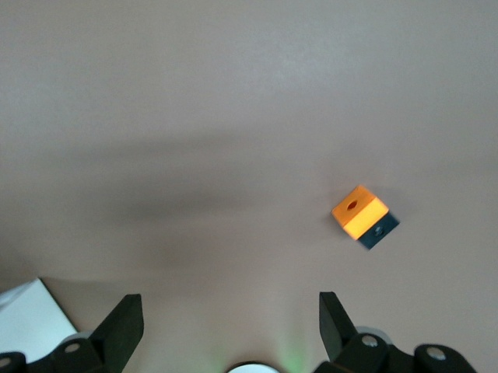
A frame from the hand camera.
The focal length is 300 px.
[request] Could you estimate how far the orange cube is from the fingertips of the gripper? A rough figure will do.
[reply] 37 centimetres
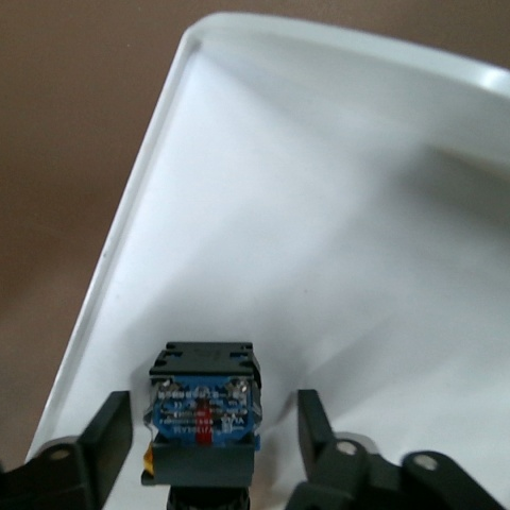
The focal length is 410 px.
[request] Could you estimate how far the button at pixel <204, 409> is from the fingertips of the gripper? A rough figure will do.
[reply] 4 centimetres
